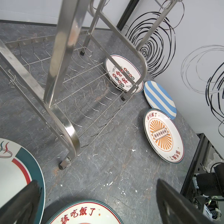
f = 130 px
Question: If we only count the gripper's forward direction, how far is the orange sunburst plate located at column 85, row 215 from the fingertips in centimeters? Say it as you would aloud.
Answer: Eight centimetres

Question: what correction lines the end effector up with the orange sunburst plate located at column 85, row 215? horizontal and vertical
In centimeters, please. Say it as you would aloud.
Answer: Two centimetres to the left, then nineteen centimetres down

